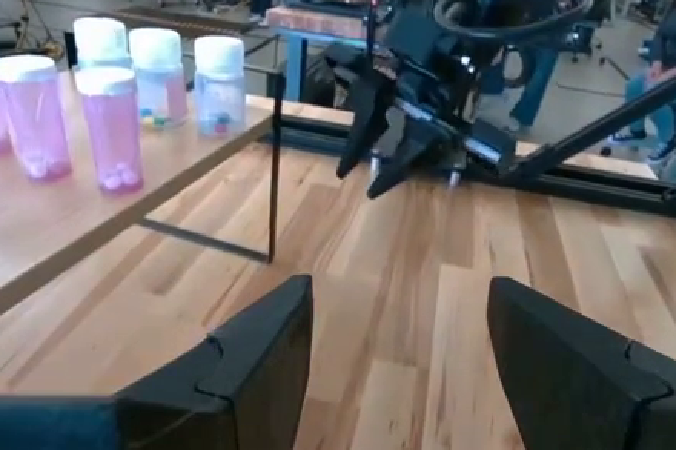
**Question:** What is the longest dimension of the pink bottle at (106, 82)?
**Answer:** Roughly 7.0 centimetres.

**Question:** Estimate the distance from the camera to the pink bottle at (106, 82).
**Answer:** Roughly 26.1 centimetres.

